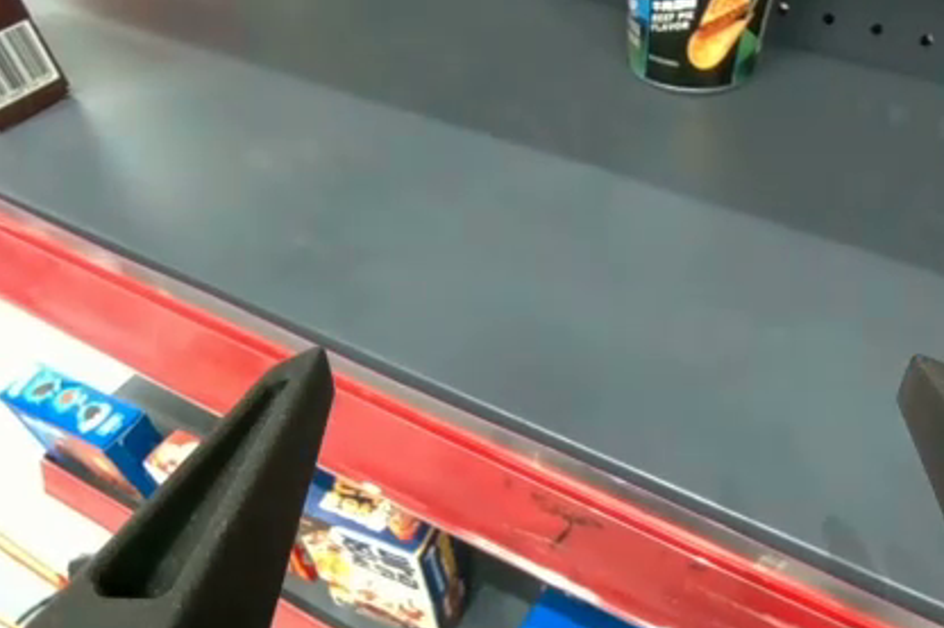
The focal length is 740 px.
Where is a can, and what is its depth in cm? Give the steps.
Position in the image: (695, 28)
Opposite edges: (629, 40), (761, 40)
Span in the image = 761 - 629 = 132 px
Physical span ≈ 7.0 cm
Depth = focal length * physical span / span in the image = 740 * 7.0 / 132 = 39.2 cm
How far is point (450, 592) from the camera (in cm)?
55.3
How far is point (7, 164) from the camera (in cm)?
35.2
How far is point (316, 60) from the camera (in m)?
0.416
